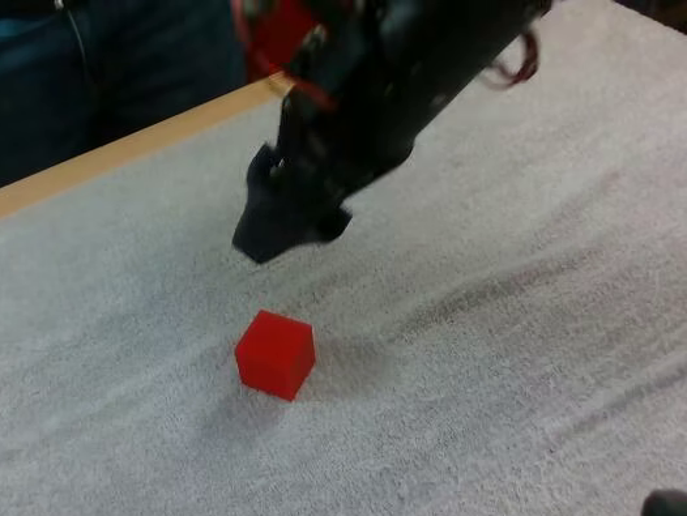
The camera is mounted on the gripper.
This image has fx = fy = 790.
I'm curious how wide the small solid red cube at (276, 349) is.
Probably around 5.1 cm.

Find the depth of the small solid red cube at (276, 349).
Depth: 50.0 cm.

